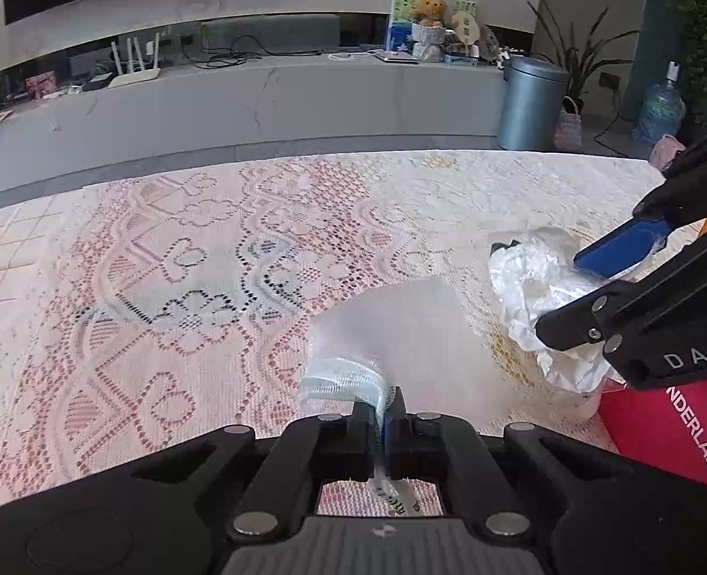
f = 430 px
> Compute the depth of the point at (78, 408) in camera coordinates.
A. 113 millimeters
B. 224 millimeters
B.
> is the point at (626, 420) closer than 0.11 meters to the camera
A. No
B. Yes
A.
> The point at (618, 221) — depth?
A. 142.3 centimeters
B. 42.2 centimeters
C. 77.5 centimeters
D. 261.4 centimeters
B.
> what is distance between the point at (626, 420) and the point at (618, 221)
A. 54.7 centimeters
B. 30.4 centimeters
B.
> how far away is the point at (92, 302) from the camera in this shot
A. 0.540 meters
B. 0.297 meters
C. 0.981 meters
B.
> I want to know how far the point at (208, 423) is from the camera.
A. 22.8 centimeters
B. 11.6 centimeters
A.
